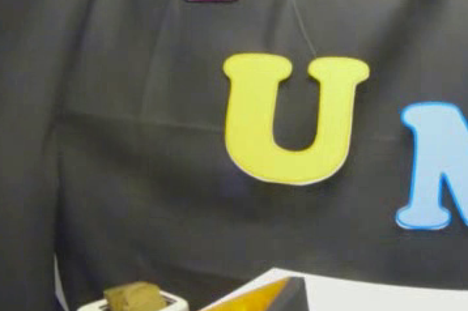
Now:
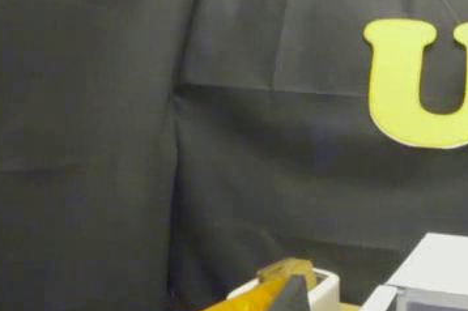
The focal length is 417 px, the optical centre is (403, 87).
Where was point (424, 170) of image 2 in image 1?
[281, 205]
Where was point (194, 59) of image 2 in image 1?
[75, 89]
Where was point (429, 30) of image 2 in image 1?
[285, 65]
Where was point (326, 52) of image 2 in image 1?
[189, 86]
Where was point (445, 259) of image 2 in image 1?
hidden
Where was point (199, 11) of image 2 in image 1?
[83, 42]
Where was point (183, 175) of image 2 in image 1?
[68, 200]
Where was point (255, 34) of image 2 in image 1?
[129, 66]
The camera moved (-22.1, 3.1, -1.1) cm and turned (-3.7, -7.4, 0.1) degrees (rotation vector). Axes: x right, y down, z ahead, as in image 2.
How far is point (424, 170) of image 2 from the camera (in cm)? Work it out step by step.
In image 1: (281, 205)
Lens distortion: too large to triangulate
Depth: about 93.6 cm
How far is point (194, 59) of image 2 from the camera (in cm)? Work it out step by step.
In image 1: (75, 89)
Lens distortion: too large to triangulate
Depth: about 100.6 cm
